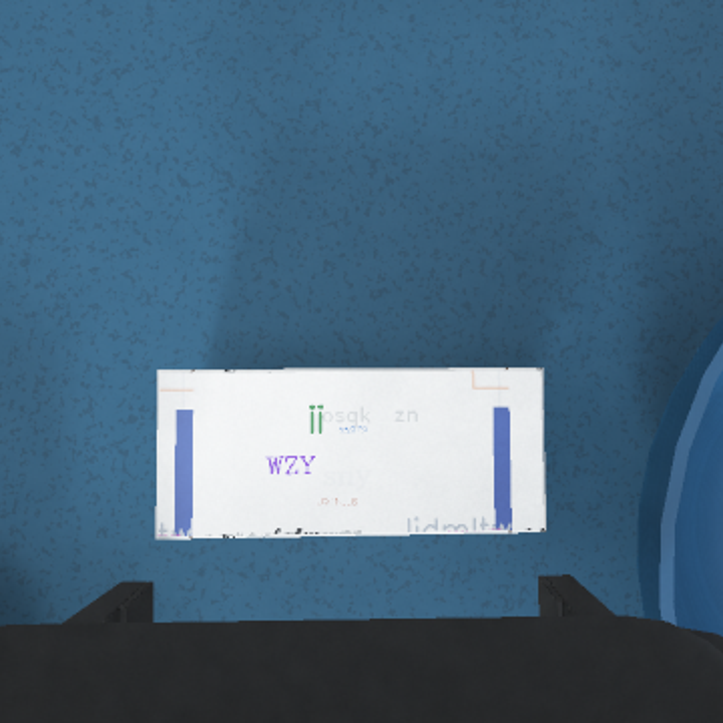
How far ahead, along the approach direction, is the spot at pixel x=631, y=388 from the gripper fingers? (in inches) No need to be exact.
2 inches
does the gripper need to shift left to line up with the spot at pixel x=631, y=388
no
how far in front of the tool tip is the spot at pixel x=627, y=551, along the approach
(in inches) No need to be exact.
2 inches
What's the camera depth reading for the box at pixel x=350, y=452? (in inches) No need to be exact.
6 inches
